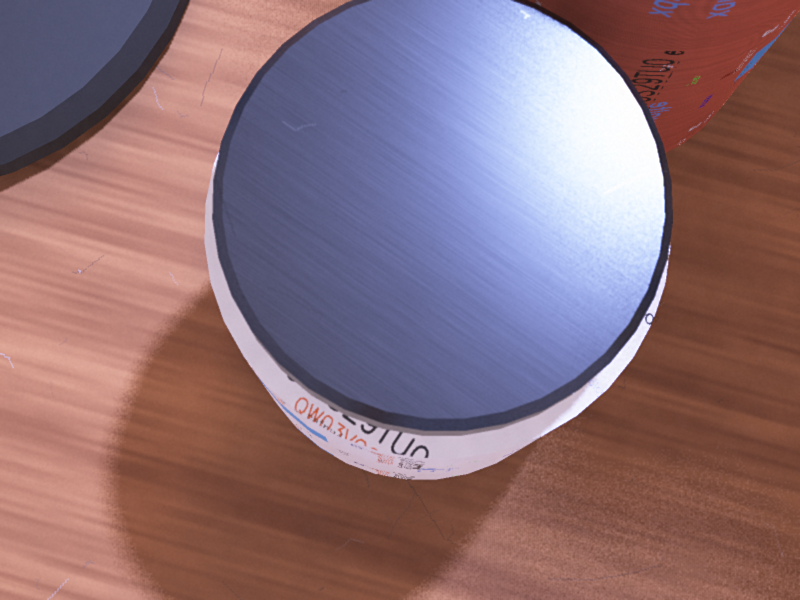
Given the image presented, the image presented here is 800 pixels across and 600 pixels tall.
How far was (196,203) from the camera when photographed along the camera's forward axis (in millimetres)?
350

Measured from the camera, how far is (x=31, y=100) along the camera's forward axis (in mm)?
336

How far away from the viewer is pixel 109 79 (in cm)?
34.0

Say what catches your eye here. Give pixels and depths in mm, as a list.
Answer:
- jar (438, 229): 232 mm

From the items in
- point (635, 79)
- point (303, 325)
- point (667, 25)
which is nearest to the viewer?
point (303, 325)

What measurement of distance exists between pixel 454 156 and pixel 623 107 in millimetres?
32

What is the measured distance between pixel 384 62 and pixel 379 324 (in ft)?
0.16

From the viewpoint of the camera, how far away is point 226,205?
0.23 m

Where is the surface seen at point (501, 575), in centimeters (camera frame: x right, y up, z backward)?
(2.6, -7.0, -33.5)

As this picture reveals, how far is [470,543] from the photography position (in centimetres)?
33.6

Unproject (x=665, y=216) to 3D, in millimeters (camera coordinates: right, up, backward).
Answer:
(47, 15, -233)

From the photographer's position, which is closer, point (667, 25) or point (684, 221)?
point (667, 25)

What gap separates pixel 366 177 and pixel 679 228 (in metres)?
0.14

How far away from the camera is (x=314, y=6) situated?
1.183 ft

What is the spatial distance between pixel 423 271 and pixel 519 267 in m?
0.02

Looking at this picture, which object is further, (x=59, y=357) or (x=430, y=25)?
(x=59, y=357)

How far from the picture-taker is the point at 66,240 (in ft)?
1.14

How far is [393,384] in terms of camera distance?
0.23 m
